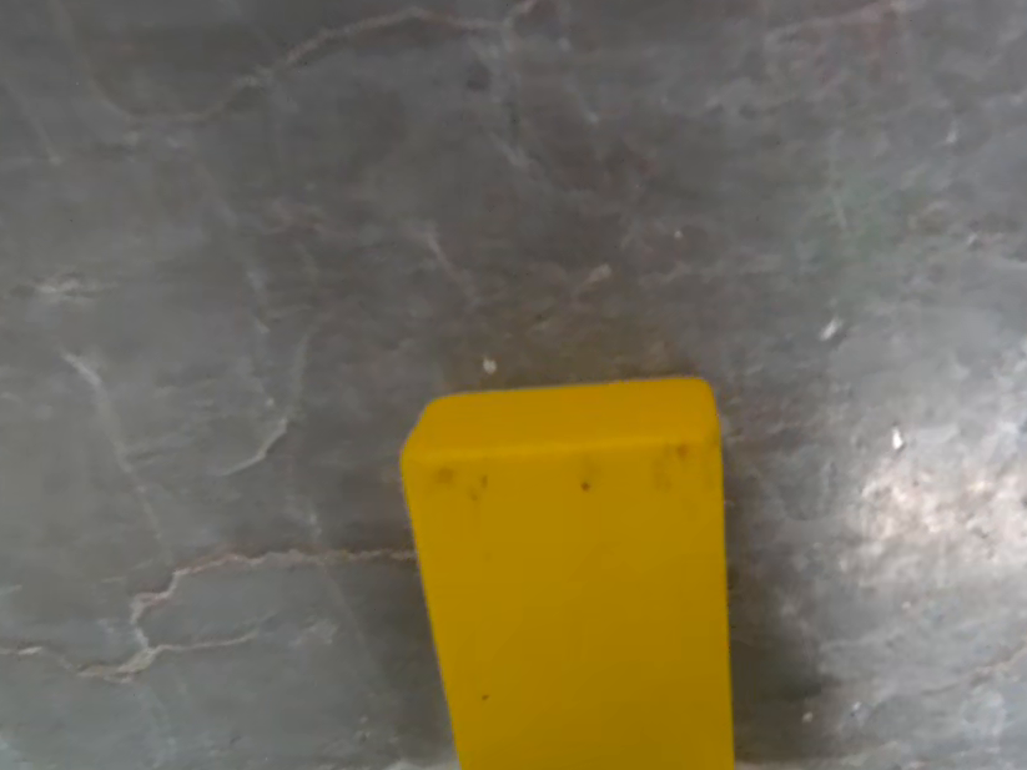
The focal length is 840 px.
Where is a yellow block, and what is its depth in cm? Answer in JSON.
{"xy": [562, 483], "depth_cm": 7.5}
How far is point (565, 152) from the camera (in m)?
0.080
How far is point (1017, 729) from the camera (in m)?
0.105
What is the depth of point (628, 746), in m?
0.086
